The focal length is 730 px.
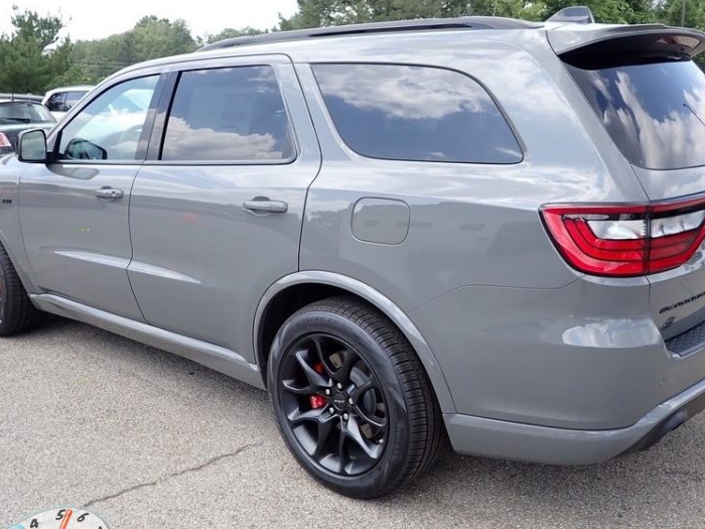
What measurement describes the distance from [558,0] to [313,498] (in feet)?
81.2

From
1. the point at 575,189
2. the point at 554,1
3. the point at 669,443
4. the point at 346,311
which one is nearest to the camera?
the point at 575,189

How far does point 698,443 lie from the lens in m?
3.23

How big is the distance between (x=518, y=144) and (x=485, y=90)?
247mm

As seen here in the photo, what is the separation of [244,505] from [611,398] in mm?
1453

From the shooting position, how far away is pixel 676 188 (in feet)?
7.58

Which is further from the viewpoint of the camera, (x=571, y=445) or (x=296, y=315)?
(x=296, y=315)

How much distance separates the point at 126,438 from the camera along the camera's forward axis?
3393mm

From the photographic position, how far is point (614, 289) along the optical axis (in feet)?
7.24

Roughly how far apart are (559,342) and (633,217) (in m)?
0.44

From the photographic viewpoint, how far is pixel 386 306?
2.61m

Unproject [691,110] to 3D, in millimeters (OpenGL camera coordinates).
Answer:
(1252, 569, -2651)

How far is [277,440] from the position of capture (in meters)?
3.37

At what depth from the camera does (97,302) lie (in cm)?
405

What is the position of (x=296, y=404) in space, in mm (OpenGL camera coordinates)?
(-235, -587, -3078)

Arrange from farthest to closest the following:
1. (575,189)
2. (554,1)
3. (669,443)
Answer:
1. (554,1)
2. (669,443)
3. (575,189)

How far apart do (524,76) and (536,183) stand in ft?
1.31

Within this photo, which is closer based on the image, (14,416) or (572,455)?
(572,455)

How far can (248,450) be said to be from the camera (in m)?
3.28

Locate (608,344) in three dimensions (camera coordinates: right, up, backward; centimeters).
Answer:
(78, -24, -222)

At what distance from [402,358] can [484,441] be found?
1.32 ft

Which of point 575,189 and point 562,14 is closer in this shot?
point 575,189

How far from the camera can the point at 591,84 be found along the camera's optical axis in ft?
7.86
